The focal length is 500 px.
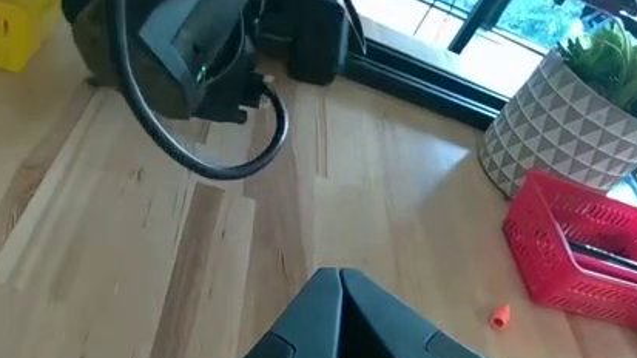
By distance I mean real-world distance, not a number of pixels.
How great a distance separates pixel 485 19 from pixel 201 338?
2.711 metres

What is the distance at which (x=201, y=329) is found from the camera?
26.6 centimetres

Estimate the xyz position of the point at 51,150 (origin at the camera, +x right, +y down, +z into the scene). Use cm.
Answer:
(-16.8, -1.8, 30.8)

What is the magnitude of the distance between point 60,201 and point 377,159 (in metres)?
0.265

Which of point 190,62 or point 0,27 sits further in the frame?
point 0,27

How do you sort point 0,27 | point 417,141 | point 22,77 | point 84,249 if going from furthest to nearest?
point 417,141 → point 22,77 → point 0,27 → point 84,249

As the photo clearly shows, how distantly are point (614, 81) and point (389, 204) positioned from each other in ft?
0.736

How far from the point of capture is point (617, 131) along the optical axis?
434mm

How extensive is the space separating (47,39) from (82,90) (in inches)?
2.47

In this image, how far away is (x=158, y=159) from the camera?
34.2 cm

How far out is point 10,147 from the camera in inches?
11.70

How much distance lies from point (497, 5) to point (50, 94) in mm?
2622

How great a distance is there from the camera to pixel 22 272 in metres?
0.246

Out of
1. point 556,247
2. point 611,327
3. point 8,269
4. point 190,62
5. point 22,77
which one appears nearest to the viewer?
point 190,62

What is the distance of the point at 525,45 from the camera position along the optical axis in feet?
11.297

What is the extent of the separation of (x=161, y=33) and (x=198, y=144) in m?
0.170

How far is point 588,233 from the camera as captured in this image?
0.484 metres

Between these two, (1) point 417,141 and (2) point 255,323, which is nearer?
(2) point 255,323

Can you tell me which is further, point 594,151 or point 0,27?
point 594,151

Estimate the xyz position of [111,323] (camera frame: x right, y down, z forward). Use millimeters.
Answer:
(-105, 73, 247)

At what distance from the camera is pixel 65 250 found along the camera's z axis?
10.41 inches

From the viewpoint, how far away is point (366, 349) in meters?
0.078

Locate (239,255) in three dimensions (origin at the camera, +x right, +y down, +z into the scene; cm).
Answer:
(-5.0, 4.8, 31.4)
